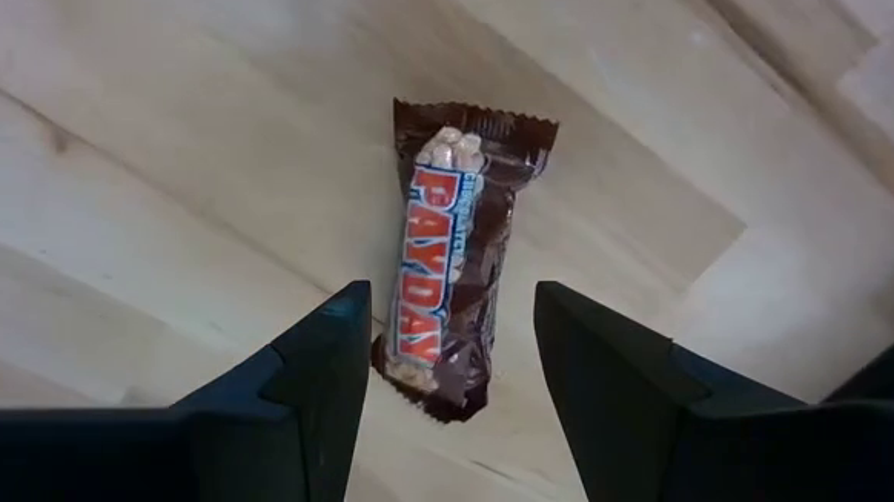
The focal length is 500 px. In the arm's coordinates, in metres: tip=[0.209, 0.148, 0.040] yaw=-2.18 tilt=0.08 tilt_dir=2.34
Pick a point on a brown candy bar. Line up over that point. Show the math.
Brown candy bar: at (452, 257)
Where the gripper would land: (460, 253)
Offset right in the picture ≈ -0.002 m
Offset up in the picture ≈ 0.000 m
Picture right, in the arm's axes = (cos(yaw), sin(yaw)) = (cos(-2.18), sin(-2.18)) = (-0.572, -0.820)
Picture up, in the arm's axes = (-sin(yaw), cos(yaw)) = (0.820, -0.572)
Move = offset right × picture right + offset up × picture up = -0.002 × (-0.572, -0.820) + 0.000 × (0.820, -0.572) = (0.001, 0.002) m
New position = tip + move = (0.209, 0.148) + (0.001, 0.002) = (0.210, 0.150) m
Distance to move = √(0.001² + 0.002²) = 0.002 m
Lined up already (within 0.02 m)? 0.002 < 0.02, so yes
